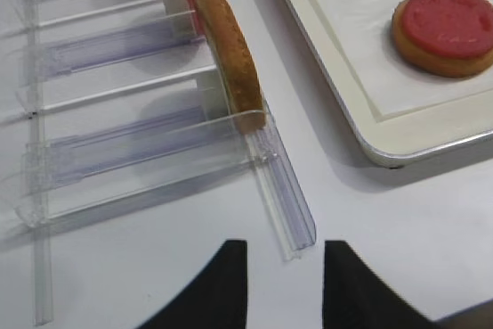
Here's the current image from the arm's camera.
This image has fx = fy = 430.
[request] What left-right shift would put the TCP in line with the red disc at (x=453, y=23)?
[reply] 14.4 cm right.
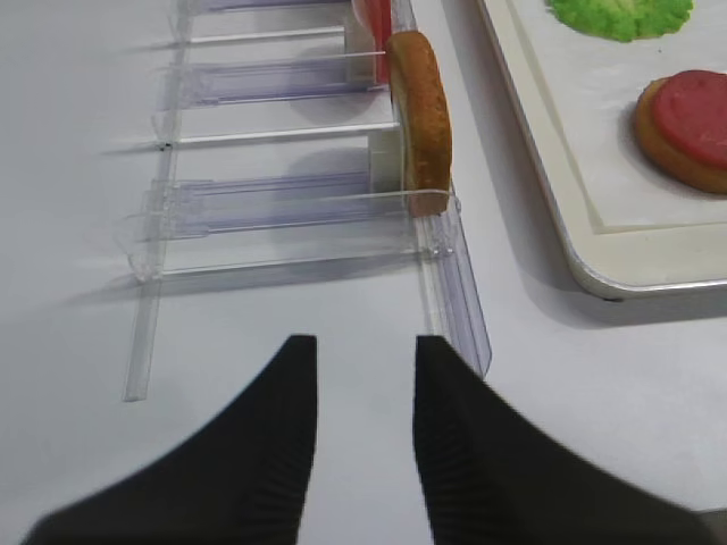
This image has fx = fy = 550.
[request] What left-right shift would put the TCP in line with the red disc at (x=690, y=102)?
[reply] 20.6 cm right.
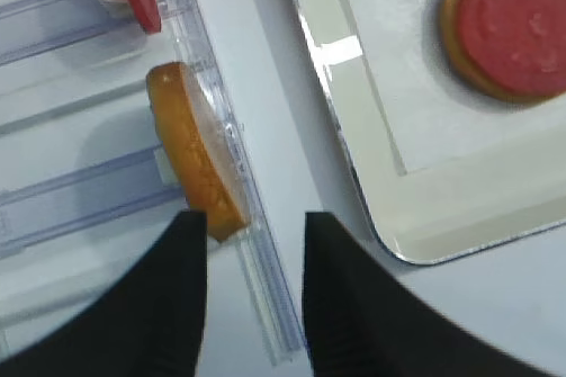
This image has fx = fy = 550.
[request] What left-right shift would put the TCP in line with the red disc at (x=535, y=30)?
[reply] 15.7 cm right.
